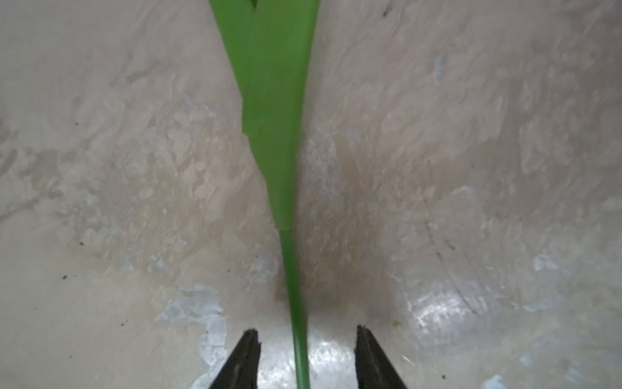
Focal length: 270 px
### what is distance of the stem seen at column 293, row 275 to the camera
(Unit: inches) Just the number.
4.2

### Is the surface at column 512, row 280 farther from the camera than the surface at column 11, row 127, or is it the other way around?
surface at column 11, row 127

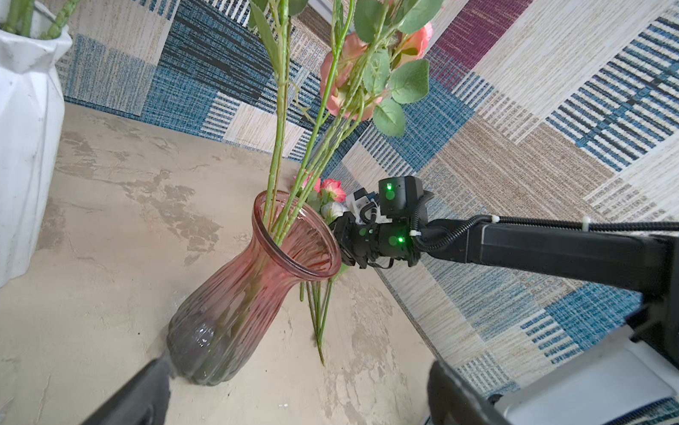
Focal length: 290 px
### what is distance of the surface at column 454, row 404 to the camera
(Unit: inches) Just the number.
3.5

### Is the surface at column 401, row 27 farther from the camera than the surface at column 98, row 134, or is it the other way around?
surface at column 98, row 134

